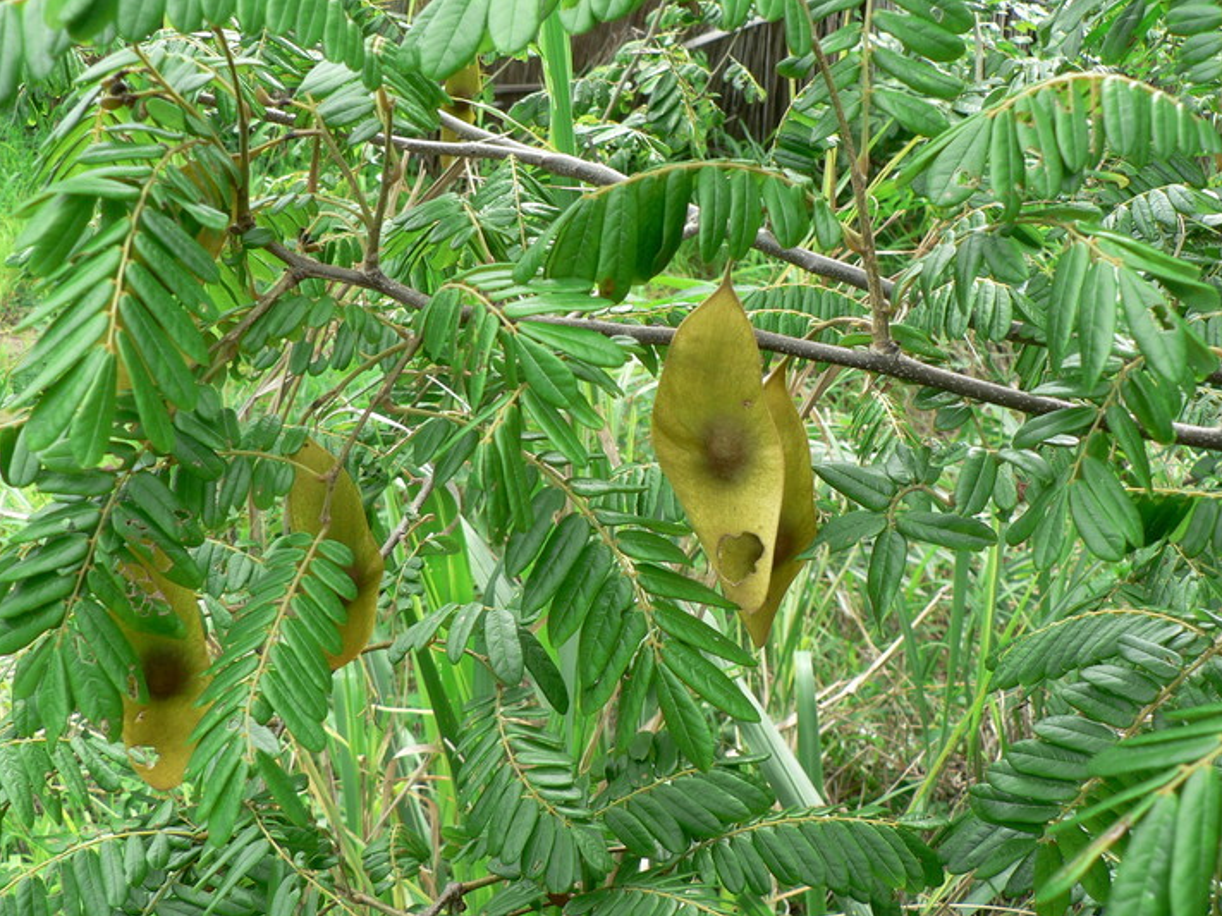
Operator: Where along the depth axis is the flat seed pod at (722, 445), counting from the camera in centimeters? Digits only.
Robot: 45.5
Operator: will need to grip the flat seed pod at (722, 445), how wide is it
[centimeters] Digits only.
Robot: 2.8
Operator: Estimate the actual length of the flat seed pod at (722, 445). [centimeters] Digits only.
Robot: 7.2
